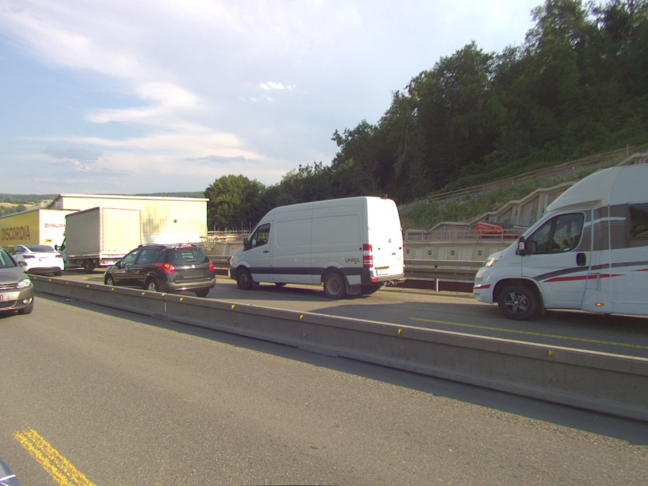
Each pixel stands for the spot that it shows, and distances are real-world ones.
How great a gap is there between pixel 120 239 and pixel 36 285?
768cm

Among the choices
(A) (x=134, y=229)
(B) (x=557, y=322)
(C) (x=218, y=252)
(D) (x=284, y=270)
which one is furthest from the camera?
(C) (x=218, y=252)

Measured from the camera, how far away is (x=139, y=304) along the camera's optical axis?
8567mm

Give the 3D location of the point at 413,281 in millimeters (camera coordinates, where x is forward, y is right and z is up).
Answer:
(13835, 2980, -1253)

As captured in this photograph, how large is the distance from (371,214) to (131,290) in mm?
5985

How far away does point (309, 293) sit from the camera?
1230 cm

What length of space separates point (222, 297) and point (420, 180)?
7199 centimetres

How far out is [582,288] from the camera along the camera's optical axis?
24.1ft

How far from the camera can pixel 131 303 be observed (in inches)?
344

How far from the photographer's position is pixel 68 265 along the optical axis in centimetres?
2272

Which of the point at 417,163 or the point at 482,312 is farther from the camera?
the point at 417,163

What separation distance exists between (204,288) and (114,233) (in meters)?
12.7

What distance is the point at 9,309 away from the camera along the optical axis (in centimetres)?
889

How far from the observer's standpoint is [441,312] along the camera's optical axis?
8.99 meters

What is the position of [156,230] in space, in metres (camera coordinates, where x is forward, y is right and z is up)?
(67.83, -28.89, 2.04)

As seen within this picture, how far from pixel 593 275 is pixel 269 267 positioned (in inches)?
315

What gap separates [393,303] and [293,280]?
3.04 meters

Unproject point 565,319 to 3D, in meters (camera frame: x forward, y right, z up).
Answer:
(7.95, 4.52, -1.40)

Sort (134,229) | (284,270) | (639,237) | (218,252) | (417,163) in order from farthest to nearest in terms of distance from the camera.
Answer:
(417,163)
(218,252)
(134,229)
(284,270)
(639,237)

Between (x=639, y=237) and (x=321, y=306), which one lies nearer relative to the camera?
(x=639, y=237)

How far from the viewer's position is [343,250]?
34.7ft

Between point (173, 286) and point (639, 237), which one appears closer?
point (639, 237)

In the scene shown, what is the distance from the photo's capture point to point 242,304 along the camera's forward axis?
33.0 ft
